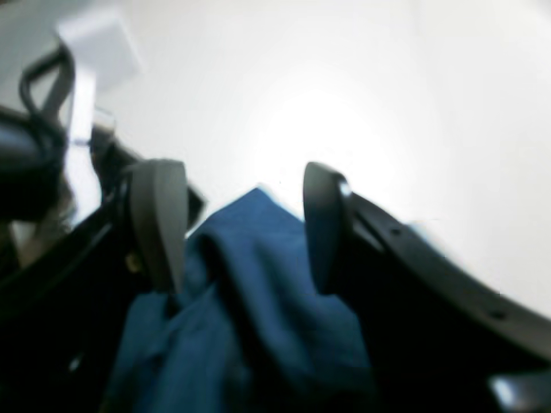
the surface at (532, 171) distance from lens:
30 cm
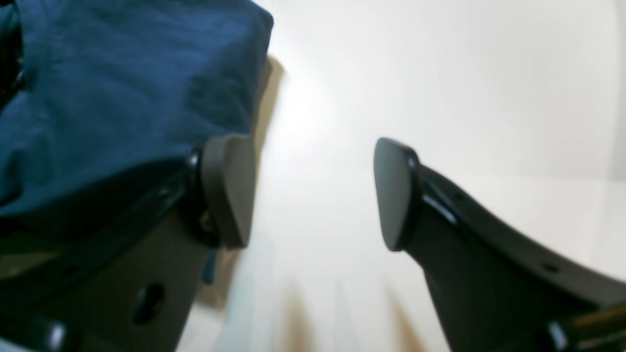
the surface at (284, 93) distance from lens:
21 cm
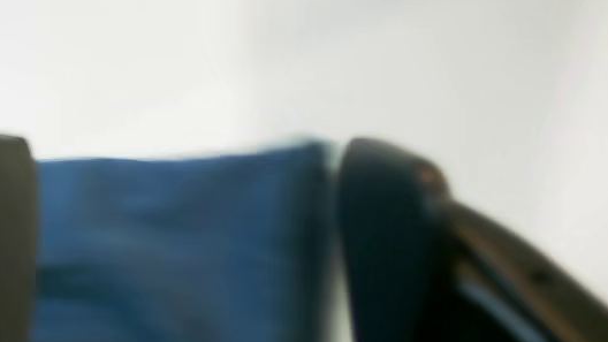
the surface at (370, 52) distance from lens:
28 cm
